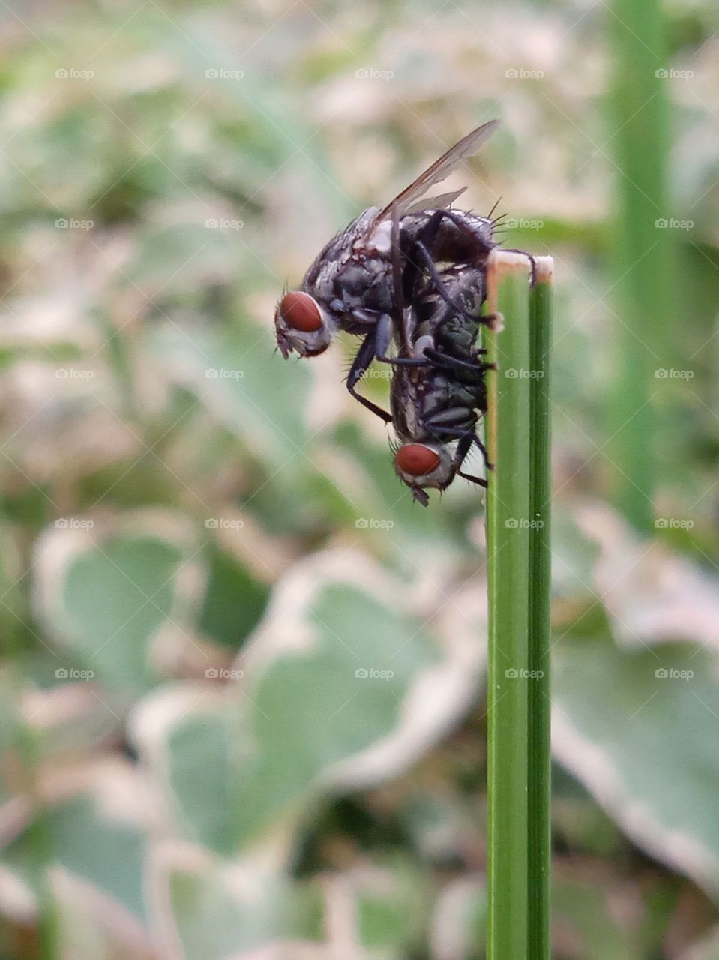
the fly at x=384, y=267 major axis length (centimetres) ... 1.2
the fly at x=384, y=267 to the lower fly at x=441, y=383 straight line (centimetres) ... 0.9
